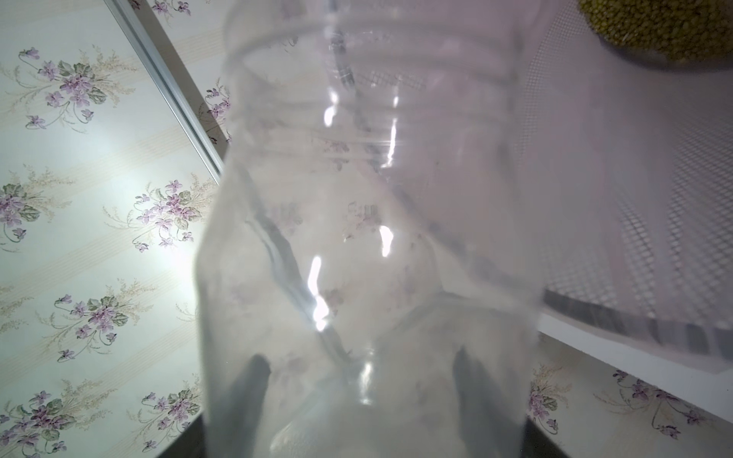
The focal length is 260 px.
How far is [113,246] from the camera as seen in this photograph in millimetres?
478

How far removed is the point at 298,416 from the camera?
0.220 ft

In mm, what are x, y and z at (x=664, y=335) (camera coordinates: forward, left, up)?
(85, -100, -34)

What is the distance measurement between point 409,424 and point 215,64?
0.633 metres

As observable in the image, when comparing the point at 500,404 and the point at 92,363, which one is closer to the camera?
the point at 500,404

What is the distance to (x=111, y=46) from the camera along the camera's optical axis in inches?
17.40

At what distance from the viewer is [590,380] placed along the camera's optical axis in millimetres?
464

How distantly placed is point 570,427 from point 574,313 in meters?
0.493

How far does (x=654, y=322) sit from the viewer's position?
8.8 cm

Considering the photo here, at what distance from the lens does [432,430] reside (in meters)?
0.062

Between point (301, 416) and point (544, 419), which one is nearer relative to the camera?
point (301, 416)

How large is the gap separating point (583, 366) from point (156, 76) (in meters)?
0.910

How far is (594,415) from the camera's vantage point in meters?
0.423

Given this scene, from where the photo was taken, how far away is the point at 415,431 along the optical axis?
66 millimetres

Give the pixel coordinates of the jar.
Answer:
(365, 237)

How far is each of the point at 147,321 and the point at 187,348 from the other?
0.092 metres

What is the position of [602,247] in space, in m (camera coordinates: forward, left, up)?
(0.111, -0.104, -0.009)

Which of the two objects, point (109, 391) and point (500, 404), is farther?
point (109, 391)
